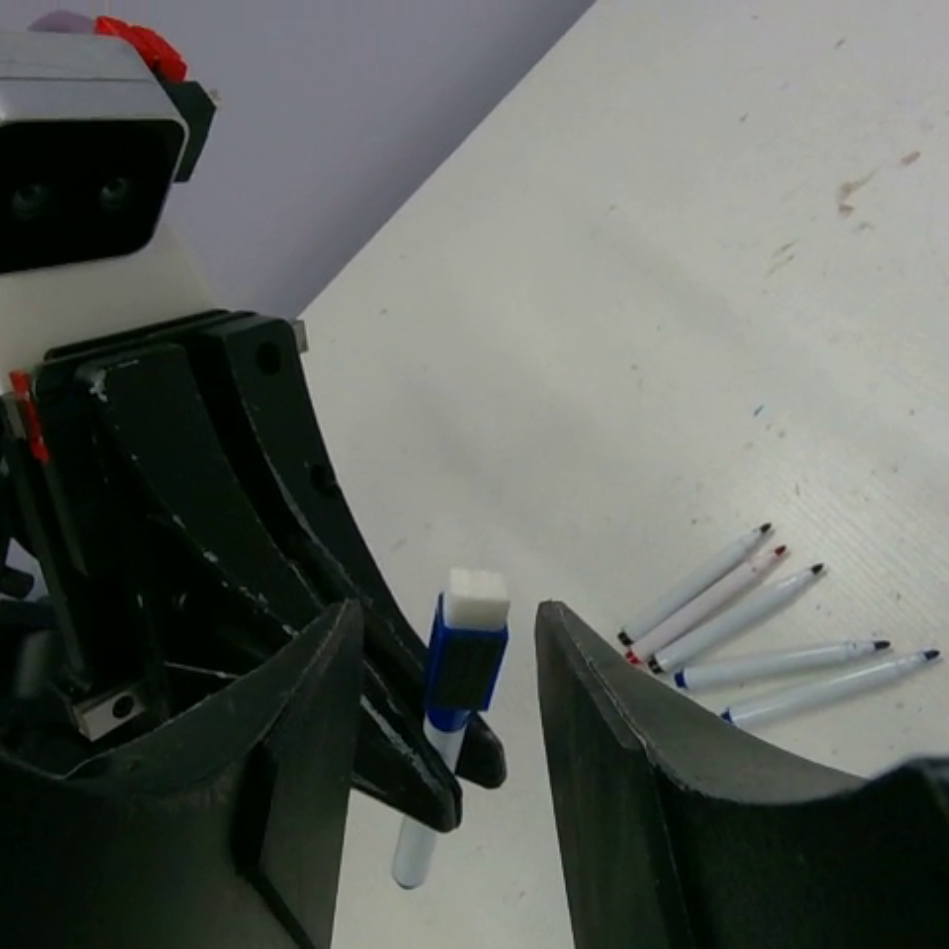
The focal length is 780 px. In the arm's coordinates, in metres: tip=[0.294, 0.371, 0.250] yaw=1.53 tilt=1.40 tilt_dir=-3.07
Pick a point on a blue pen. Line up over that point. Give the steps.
Blue pen: at (471, 611)
Going straight down, the gripper lands at: (764, 752)
Offset right in the image ≈ 0.006 m (measured in the arm's xy plane; from this camera angle, the point appears left of the landing spot)
Offset up in the image ≈ -0.008 m (measured in the arm's xy plane; from this camera angle, the point appears above the landing spot)
Image right, in the arm's axes = (cos(yaw), sin(yaw)) = (cos(1.53), sin(1.53)) = (0.041, 0.999)
Image up, in the arm's axes = (-sin(yaw), cos(yaw)) = (-0.999, 0.041)
Move = offset right × image right + offset up × image up = 0.006 × (0.041, 0.999) + (-0.008) × (-0.999, 0.041) = (0.008, 0.006) m
New position = tip + move = (0.294, 0.371) + (0.008, 0.006) = (0.302, 0.377) m
Distance to move = √(0.008² + 0.006²) = 0.010 m
Already lined up (within 0.02 m)? 0.010 < 0.02, so yes
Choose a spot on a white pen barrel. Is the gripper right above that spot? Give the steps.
White pen barrel: at (414, 849)
Going straight down, the gripper lands at: (764, 752)
Offset right in the image ≈ -0.043 m
Offset up in the image ≈ -0.044 m
Image right, in the arm's axes = (cos(yaw), sin(yaw)) = (cos(1.53), sin(1.53)) = (0.041, 0.999)
Image up, in the arm's axes = (-sin(yaw), cos(yaw)) = (-0.999, 0.041)
Move = offset right × image right + offset up × image up = -0.043 × (0.041, 0.999) + (-0.044) × (-0.999, 0.041) = (0.042, -0.045) m
New position = tip + move = (0.294, 0.371) + (0.042, -0.045) = (0.336, 0.326) m
Distance to move = √(0.042² + (-0.045)²) = 0.062 m
Lined up (within 0.02 m)? 0.062 ≥ 0.02, so no
